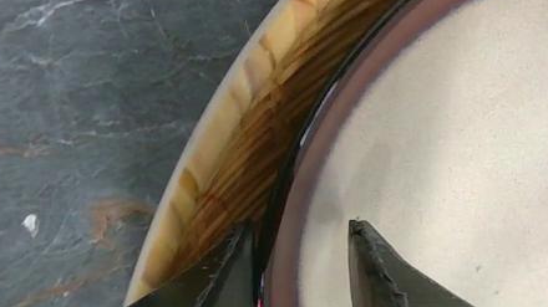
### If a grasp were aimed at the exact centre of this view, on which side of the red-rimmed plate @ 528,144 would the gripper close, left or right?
left

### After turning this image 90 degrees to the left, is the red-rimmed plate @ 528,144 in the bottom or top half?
top

